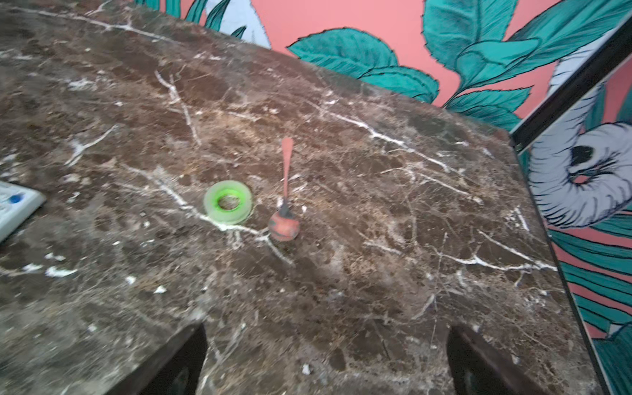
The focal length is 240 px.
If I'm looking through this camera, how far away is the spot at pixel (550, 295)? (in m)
roughly 0.298 m
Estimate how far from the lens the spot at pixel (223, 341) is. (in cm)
roughly 21.6 cm
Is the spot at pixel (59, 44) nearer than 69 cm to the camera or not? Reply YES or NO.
YES
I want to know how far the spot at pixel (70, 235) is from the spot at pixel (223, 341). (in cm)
roughly 17.9 cm
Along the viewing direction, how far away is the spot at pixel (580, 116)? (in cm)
roughly 42.8 cm
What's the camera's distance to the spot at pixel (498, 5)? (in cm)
roughly 39.8 cm
